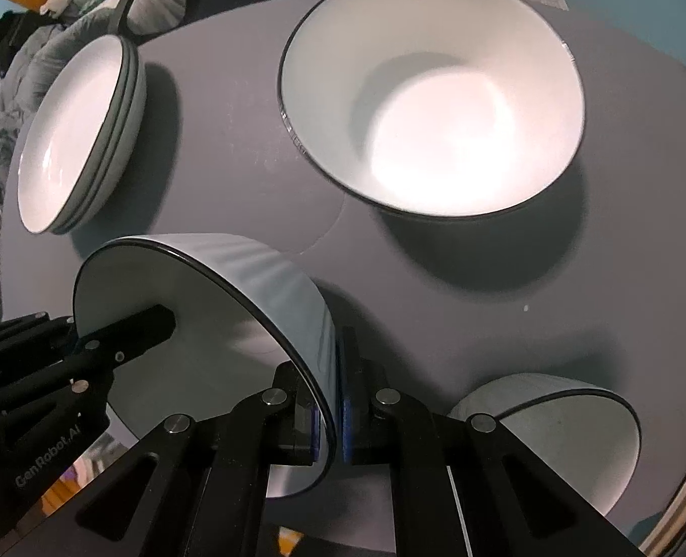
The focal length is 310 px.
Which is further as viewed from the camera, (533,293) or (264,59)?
(264,59)

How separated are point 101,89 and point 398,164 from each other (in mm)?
276

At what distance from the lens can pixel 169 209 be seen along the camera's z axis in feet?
0.594

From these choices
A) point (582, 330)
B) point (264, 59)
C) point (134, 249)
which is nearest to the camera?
point (134, 249)

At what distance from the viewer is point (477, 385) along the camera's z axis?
146 millimetres

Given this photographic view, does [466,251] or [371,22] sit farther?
[466,251]

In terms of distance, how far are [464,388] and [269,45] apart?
0.241 meters

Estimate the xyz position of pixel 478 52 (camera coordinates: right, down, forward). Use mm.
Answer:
(71, -113, 115)

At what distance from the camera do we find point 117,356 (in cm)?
9.8

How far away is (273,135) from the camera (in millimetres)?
162

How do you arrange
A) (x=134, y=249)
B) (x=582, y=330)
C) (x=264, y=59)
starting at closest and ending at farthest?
1. (x=134, y=249)
2. (x=582, y=330)
3. (x=264, y=59)

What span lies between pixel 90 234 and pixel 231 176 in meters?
0.160

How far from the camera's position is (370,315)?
0.514 feet

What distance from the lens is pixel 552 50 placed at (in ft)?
0.274

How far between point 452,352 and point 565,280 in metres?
0.072

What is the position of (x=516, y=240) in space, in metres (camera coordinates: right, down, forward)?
(0.088, -0.018, 0.138)

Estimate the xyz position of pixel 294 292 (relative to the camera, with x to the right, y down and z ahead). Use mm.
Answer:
(-15, 4, 96)

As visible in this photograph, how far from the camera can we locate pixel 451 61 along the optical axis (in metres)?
0.124

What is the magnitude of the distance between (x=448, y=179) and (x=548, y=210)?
0.059 meters

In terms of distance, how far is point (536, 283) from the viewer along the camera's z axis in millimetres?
137

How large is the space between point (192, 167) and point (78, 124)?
0.171m

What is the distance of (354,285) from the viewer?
157mm
